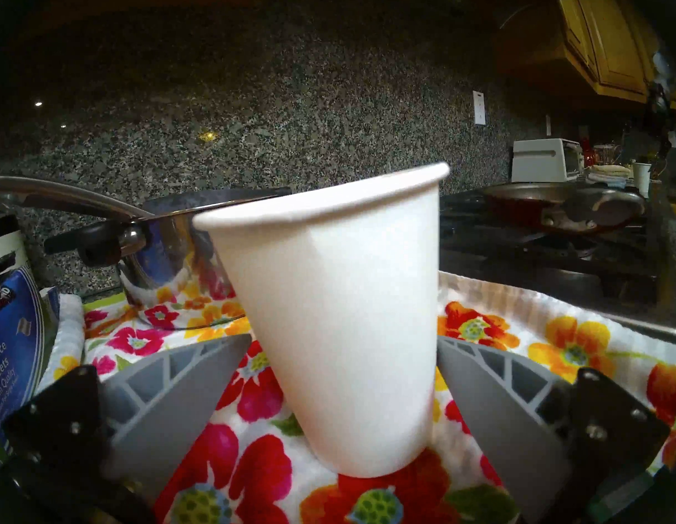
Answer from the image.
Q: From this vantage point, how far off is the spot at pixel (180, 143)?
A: 41.1 centimetres.
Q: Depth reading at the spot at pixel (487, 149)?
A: 92.5 centimetres.
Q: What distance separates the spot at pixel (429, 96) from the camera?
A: 71.0 centimetres.
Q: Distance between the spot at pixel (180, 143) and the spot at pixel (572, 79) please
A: 143.3 centimetres.
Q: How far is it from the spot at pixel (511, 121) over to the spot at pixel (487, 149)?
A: 25.6 centimetres.
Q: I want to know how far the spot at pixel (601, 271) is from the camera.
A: 18.5 centimetres.
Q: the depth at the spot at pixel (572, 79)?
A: 86.9 centimetres.
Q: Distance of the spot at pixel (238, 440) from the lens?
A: 11.7 centimetres.
